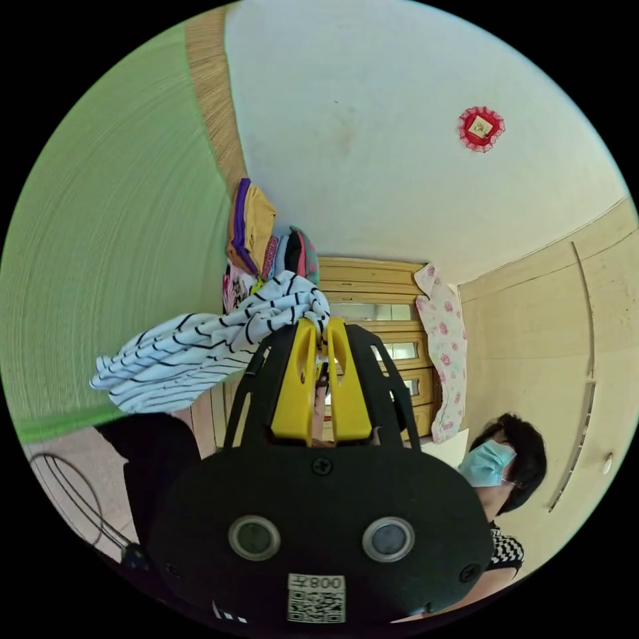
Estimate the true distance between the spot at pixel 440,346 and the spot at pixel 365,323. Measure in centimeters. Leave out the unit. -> 79.7
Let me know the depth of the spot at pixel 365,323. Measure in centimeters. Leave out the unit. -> 163.7
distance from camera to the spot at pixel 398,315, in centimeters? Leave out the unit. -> 168.7
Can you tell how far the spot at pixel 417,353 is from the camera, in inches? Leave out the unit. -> 63.9
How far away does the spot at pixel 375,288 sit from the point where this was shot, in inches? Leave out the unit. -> 65.2
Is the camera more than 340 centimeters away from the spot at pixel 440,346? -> no
